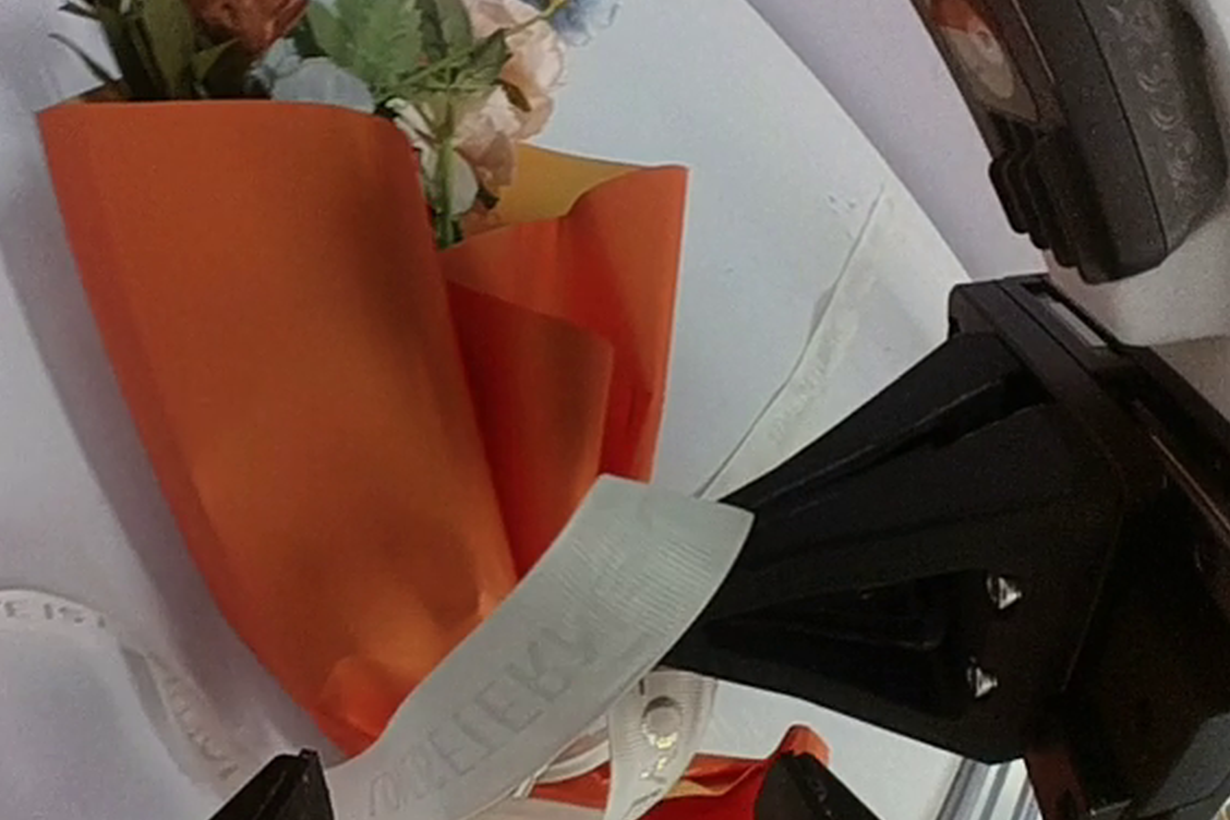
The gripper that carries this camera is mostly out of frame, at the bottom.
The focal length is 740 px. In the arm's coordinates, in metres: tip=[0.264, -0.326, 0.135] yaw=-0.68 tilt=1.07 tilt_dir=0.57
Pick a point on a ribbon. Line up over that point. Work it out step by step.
Ribbon: pixel (528, 690)
Spot straight below the gripper: (486, 793)
Offset right in the image ≈ 0.002 m
Offset up in the image ≈ 0.015 m
Image right, in the arm's axes = (cos(yaw), sin(yaw)) = (cos(-0.68), sin(-0.68)) = (0.778, -0.629)
Image up, in the arm's axes = (-sin(yaw), cos(yaw)) = (0.629, 0.778)
Move = offset right · image right + offset up · image up = 0.002 · (0.778, -0.629) + 0.015 · (0.629, 0.778) = (0.011, 0.010) m
Target = tip + move = (0.264, -0.326) + (0.011, 0.010) = (0.275, -0.316) m
Distance to move = √(0.011² + 0.010²) = 0.015 m
Lined up to begin with (within 0.02 m)? 0.015 < 0.02, so yes
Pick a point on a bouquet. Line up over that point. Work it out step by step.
Bouquet: pixel (288, 406)
Spot straight below the gripper: (486, 793)
Offset right in the image ≈ -0.038 m
Offset up in the image ≈ 0.075 m
Image right, in the arm's axes = (cos(yaw), sin(yaw)) = (cos(-0.68), sin(-0.68)) = (0.778, -0.629)
Image up, in the arm's axes = (-sin(yaw), cos(yaw)) = (0.629, 0.778)
Move = offset right · image right + offset up · image up = -0.038 · (0.778, -0.629) + 0.075 · (0.629, 0.778) = (0.018, 0.082) m
Target = tip + move = (0.264, -0.326) + (0.018, 0.082) = (0.282, -0.244) m
Distance to move = √(0.018² + 0.082²) = 0.084 m
Lined up to begin with (within 0.02 m)? 0.084 ≥ 0.02, so no
